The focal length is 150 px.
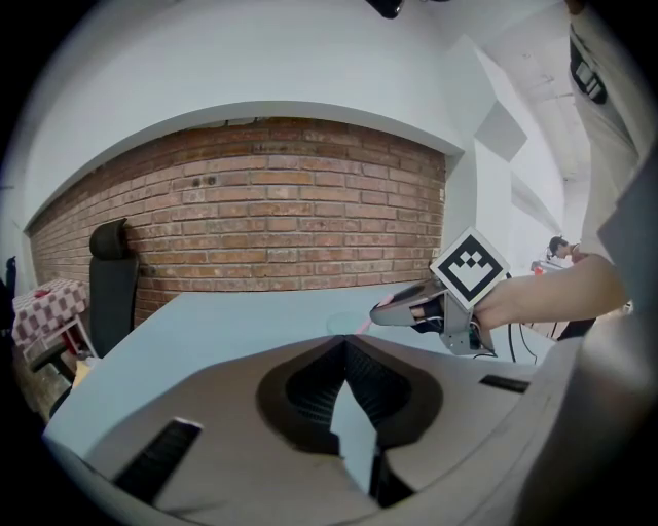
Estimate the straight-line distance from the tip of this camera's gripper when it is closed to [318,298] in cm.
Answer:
46.5

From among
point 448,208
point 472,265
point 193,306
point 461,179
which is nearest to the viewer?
point 472,265

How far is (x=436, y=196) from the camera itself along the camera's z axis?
0.657 meters

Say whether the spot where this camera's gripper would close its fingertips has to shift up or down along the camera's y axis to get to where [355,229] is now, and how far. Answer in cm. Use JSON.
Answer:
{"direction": "up", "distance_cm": 18.0}

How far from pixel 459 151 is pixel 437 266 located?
778 millimetres

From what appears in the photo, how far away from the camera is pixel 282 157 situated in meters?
0.492

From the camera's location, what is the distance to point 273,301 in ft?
1.705

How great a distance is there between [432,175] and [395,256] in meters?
0.450

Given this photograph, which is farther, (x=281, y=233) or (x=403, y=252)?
(x=403, y=252)

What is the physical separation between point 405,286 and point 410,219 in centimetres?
31.0

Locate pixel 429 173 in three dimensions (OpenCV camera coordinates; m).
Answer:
(0.455, -0.425, 0.623)

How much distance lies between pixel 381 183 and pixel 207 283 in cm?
83.0

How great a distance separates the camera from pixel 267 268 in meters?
0.572

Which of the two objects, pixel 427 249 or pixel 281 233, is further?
pixel 427 249

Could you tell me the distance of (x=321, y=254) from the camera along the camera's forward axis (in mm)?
605

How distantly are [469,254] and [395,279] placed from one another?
1.954ft

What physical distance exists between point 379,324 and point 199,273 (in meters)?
0.680

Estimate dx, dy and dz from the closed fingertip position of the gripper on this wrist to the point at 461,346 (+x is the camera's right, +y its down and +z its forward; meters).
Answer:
(0.155, 0.058, 0.042)

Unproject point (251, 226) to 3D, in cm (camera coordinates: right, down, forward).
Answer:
(-30.8, -12.8, 52.5)

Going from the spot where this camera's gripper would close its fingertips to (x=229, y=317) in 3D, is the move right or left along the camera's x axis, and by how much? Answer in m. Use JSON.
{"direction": "left", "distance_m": 0.323}

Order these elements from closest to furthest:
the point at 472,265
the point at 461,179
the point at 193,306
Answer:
the point at 472,265
the point at 193,306
the point at 461,179

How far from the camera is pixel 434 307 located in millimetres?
171

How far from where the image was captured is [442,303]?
0.541 ft

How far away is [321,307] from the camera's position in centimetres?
50.2

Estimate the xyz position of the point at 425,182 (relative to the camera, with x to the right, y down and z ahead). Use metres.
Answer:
(0.428, -0.374, 0.629)

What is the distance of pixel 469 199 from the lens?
53.8 cm

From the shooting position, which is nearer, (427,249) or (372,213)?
(372,213)
